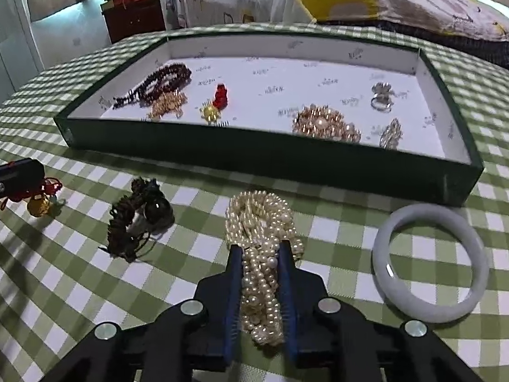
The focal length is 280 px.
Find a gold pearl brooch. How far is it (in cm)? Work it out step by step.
Location: (314, 121)
Edge pixels: (295, 118), (354, 126)
Span in the image = sqrt((354 - 295)^2 + (126 - 118)^2) = 60 px
Physical span: about 4.5 cm
Distance = focal length * physical span / span in the image = 280 * 4.5 / 60 = 21.0 cm
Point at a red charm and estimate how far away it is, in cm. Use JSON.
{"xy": [220, 103], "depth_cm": 23.8}
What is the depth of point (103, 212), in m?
0.168
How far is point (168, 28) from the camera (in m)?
2.205
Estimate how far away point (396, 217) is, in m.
0.138
